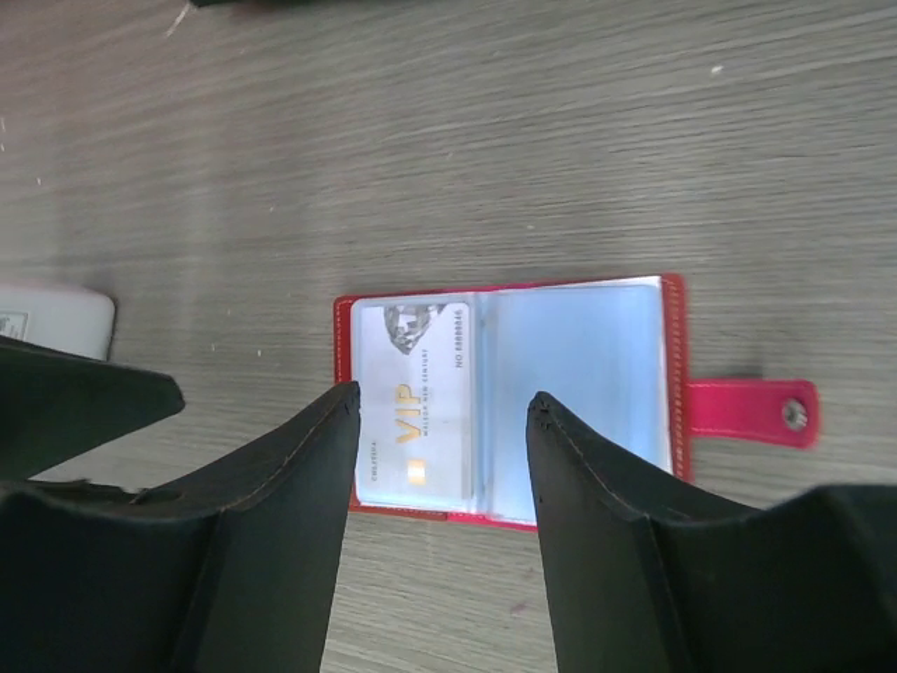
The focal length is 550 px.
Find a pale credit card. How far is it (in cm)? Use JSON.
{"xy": [412, 363], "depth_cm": 24.7}
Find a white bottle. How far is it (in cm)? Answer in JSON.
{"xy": [63, 318], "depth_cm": 31.3}
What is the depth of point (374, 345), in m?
0.256
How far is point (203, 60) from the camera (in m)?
0.320
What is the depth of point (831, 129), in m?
0.190
